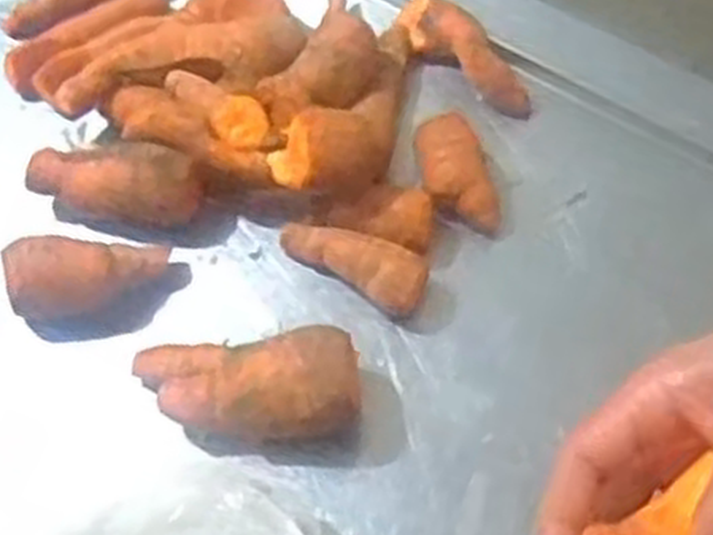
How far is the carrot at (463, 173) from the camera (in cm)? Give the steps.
Endpoints: (447, 111), (485, 234)
Physical size ≈ 7.7 cm
Apparent size = √((485 − 447)² + (234 − 111)²) = 129 px
Focal length ≈ 1100 px
Depth = focal length × physical size / apparent size = 1100 × 7.7 / 129 = 65.7 cm
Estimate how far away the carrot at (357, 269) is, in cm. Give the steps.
Endpoints: (287, 225), (422, 305)
Physical size ≈ 8.8 cm
Apparent size = √((422 − 287)² + (305 − 225)²) = 157 px
Depth = focal length × physical size / apparent size = 1100 × 8.8 / 157 = 61.7 cm
